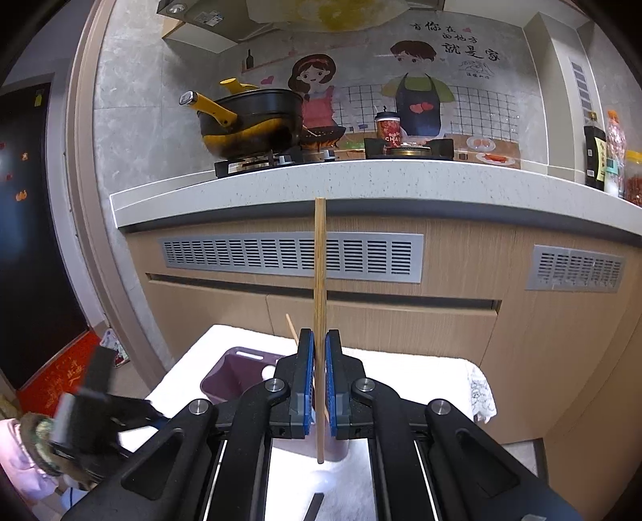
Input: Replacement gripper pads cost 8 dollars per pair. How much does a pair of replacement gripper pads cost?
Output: 8 dollars
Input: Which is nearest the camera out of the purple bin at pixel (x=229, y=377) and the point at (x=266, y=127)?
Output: The purple bin at pixel (x=229, y=377)
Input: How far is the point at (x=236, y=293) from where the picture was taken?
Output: Around 509 mm
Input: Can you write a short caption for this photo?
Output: Robot gripper holding a wooden stick in a kitchen
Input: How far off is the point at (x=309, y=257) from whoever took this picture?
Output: Around 412 mm
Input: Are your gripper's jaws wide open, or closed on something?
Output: Closed on something
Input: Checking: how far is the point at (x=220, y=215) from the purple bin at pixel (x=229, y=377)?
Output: Around 292 mm
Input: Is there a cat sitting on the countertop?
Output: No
